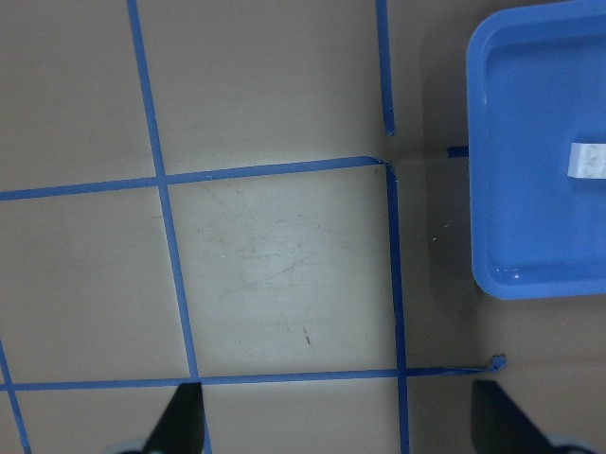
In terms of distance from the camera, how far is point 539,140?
424 millimetres

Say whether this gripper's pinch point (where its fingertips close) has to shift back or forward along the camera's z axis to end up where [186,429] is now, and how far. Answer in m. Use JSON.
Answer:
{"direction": "back", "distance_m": 0.036}

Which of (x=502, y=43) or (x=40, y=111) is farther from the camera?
(x=40, y=111)

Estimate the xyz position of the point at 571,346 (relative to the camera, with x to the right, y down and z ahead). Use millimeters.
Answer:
(284, 130, 469)

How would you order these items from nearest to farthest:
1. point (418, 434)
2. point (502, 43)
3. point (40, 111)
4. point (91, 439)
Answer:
point (502, 43)
point (40, 111)
point (418, 434)
point (91, 439)

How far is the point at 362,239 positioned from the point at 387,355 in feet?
0.450

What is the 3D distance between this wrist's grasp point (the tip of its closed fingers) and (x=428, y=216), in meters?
0.320

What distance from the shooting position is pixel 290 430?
1.725 ft

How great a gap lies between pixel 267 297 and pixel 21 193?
298 mm

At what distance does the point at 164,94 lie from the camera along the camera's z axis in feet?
1.471

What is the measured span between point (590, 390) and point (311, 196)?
0.373 metres

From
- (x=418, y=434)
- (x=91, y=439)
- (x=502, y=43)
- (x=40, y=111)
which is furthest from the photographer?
(x=91, y=439)

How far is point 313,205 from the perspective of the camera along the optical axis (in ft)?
1.511

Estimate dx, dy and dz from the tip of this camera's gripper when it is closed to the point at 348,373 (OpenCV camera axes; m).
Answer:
(0.036, 0.110, 0.340)

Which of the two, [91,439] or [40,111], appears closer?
[40,111]

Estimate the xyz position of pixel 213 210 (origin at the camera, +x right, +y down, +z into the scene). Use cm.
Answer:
(-10.1, -1.7, 47.2)

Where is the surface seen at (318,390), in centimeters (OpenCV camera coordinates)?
(1.3, 19.1, 51.0)

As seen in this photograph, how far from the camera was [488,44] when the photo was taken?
0.391 metres

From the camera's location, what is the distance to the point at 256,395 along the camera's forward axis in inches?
20.43

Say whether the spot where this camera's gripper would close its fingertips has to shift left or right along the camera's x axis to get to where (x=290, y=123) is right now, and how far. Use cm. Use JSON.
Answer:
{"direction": "left", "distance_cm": 2.9}

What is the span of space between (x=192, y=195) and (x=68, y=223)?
0.489ft

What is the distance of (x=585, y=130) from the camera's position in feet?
1.370

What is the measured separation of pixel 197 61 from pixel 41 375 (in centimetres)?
42.5

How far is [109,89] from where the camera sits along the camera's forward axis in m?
0.452

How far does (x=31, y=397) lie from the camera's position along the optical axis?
1.803ft

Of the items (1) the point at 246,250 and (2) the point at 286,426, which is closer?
(1) the point at 246,250

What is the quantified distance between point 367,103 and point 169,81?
7.93 inches
